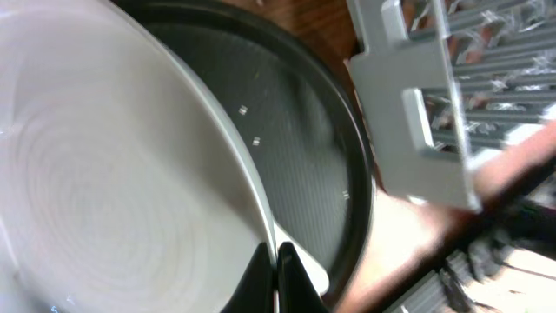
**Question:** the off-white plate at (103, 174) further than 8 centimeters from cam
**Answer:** yes

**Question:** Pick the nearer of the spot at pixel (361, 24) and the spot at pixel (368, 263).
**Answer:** The nearer one is the spot at pixel (361, 24).

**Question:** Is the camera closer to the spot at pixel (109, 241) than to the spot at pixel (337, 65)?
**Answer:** yes

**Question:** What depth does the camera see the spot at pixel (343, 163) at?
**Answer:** The depth is 29.4 centimeters.

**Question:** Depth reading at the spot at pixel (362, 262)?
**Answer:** About 32.8 centimeters.

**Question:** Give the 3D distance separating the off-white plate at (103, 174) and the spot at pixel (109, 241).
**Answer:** Straight line: 3.1 centimeters.

